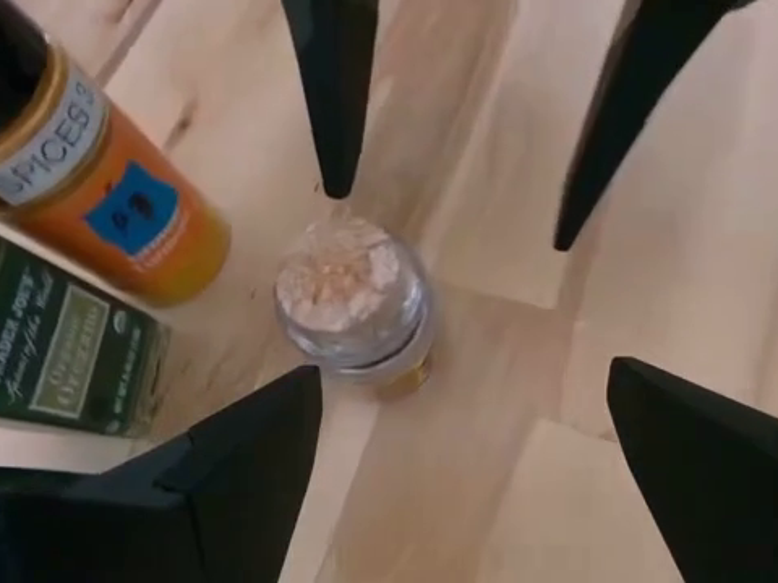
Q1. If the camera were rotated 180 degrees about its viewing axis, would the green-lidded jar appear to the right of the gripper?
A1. yes

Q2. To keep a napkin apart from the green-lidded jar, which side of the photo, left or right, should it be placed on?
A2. right

